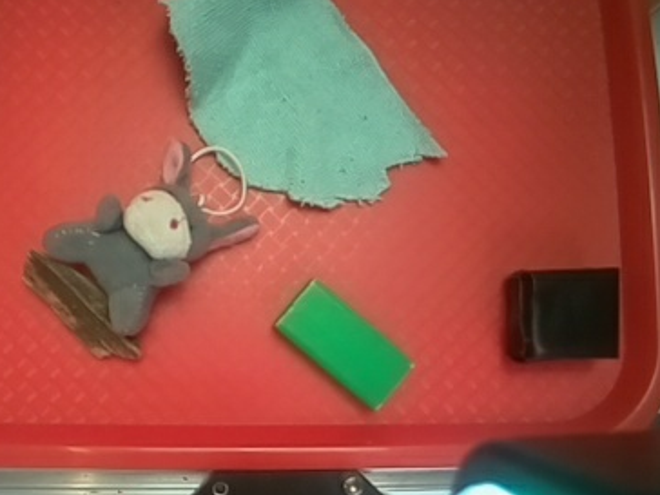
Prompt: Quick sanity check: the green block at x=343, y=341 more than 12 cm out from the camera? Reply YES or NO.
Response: YES

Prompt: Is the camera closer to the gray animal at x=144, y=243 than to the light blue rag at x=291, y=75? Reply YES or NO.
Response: YES

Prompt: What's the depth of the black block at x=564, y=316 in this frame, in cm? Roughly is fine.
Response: Roughly 29 cm from the viewpoint.

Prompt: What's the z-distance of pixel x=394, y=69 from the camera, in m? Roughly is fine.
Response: 0.31 m or so.

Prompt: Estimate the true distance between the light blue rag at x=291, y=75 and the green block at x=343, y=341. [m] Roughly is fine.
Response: About 0.13 m apart.

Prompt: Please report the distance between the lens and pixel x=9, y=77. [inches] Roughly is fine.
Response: The depth is 11 in.

